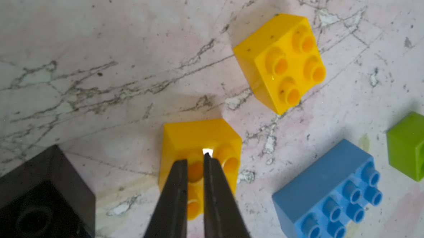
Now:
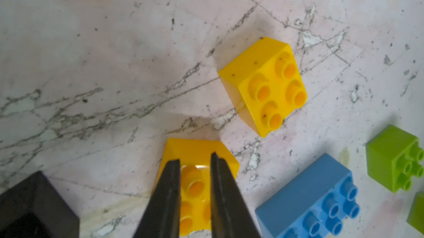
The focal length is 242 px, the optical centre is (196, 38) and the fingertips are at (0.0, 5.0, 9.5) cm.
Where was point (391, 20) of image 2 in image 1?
[412, 0]
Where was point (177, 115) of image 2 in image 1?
[192, 92]
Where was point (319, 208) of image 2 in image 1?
[339, 193]
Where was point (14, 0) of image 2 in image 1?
out of view
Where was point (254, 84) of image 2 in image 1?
[271, 57]
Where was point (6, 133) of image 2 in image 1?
[23, 104]
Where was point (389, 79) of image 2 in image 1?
[410, 63]
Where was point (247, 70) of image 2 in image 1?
[263, 44]
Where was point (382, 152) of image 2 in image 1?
[404, 139]
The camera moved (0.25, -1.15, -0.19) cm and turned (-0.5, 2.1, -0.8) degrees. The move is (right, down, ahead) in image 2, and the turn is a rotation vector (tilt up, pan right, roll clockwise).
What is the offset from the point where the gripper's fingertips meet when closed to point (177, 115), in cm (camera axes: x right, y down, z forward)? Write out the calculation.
In image 1: (192, 92)
Lens distortion: small
Without the rotation = (192, 92) rotated by (0.5, -2.1, 0.8) degrees = (182, 90)
Parallax in y = 90 - 115 = -25 px
Pixels from centre = 90 - 38 = 52 px
Depth = (focal length * move down - pixels from centre * move ahead) / parallax = (242 * (-1.15) - 52 * (-0.19)) / (-25) = (-278.3 - (-9.88)) / (-25) = -268.42 / (-25) = 10.7 cm
Right of the camera ~ -0.8 cm
Down from the camera ~ 3.2 cm
From the fingertips = (right, down, depth) - fingertips = (-0.8, 3.2, 10.7) - (0.0, 5.0, 9.5) = (-0.8, -1.8, 1.2) cm
Is that point where the fingertips would close? no
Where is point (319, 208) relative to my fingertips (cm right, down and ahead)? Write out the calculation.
In image 1: (339, 193)
Lens distortion: small, but non-square pixels can throw off triangulation
Depth by eye ~ 14.6 cm
Right of the camera ~ 7.4 cm
Down from the camera ~ 9.6 cm
From the fingertips = (right, down, depth) - fingertips = (7.4, 9.6, 14.6) - (0.0, 5.0, 9.5) = (7.4, 4.6, 5.1) cm
Is that point where the fingertips would close? no
